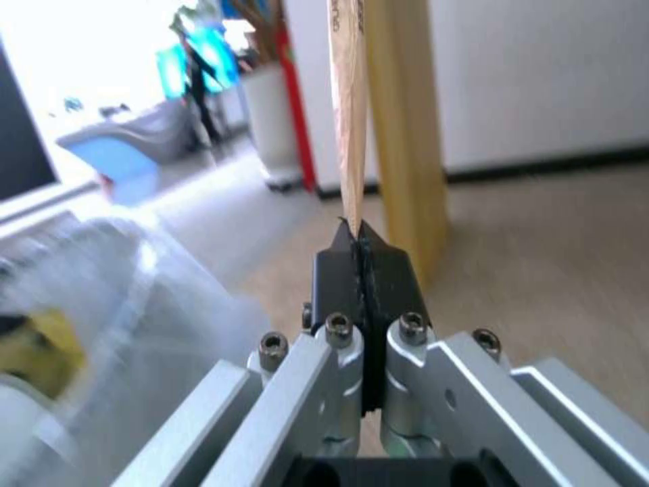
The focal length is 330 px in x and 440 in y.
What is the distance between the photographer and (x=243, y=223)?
1.508 meters

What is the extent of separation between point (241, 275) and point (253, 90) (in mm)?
901

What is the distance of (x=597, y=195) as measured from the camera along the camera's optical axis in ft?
2.698

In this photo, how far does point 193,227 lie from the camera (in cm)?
172.5

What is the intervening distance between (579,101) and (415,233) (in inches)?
25.72

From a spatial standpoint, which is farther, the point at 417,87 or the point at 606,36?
the point at 606,36

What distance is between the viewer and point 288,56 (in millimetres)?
1497

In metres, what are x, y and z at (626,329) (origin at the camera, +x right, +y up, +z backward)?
(0.449, -0.096, -0.485)

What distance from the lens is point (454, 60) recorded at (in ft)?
3.424

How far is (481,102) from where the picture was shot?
3.412ft

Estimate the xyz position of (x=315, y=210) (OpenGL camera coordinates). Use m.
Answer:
(-0.041, 0.104, -1.383)

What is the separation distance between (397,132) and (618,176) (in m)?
0.702

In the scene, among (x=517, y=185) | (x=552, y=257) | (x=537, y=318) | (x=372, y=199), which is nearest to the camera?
(x=537, y=318)

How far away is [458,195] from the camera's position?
3.529 feet

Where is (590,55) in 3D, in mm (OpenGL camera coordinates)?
(722, 385, -884)

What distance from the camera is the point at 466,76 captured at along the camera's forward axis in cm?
104.0

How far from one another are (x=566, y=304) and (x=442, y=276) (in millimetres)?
234

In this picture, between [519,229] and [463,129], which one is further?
[463,129]

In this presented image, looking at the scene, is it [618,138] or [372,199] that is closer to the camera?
[618,138]

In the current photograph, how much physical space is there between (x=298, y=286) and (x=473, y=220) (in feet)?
1.636

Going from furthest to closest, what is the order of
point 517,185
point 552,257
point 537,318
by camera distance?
point 517,185
point 552,257
point 537,318

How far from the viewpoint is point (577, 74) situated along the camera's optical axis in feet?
2.977

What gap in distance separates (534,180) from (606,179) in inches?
6.76
